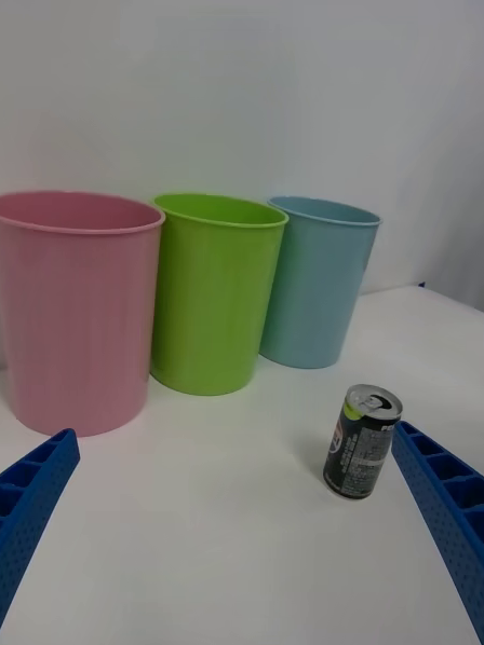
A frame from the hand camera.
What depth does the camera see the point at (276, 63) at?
It's 57.6cm away.

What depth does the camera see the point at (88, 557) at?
It's 31.5cm away.

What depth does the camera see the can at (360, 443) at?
It's 38.3cm away.

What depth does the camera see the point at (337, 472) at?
It's 40.6cm away.

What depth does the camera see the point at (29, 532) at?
It's 11.1cm away.

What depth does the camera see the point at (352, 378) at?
It's 61.7cm away.

